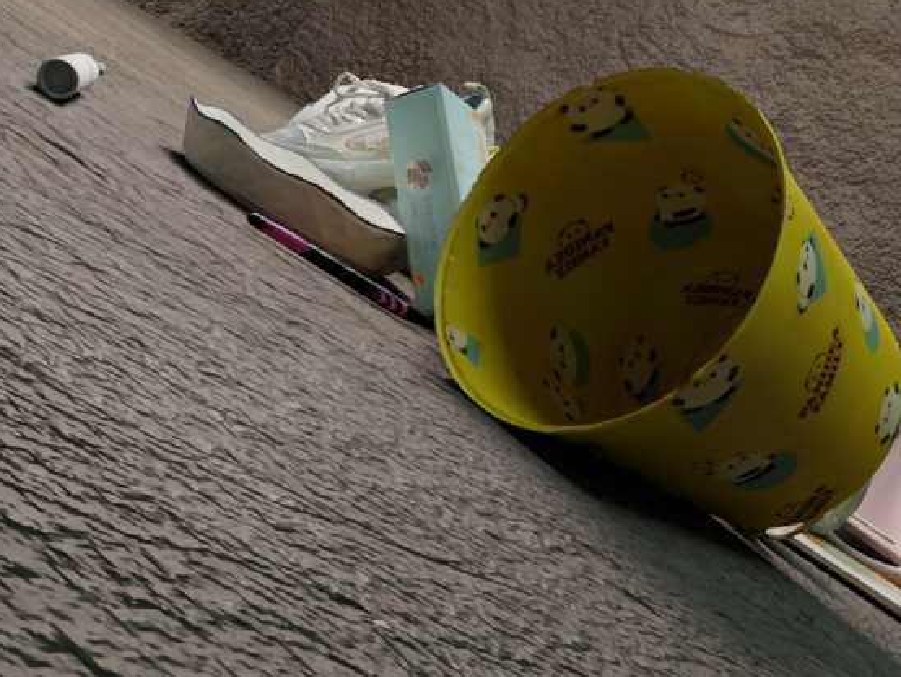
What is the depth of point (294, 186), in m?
1.11
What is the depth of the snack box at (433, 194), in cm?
110.6
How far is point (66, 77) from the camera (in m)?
1.04
